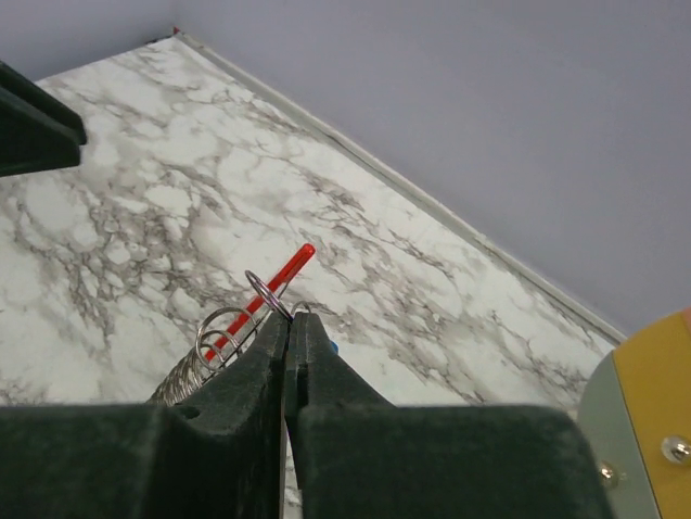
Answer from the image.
Please tell me the depth of the point at (552, 34) as seen from the camera. 504 millimeters
How far does the point at (399, 34) sit from the point at (335, 415)? 632 millimeters
depth of the point at (260, 271) 518 millimeters
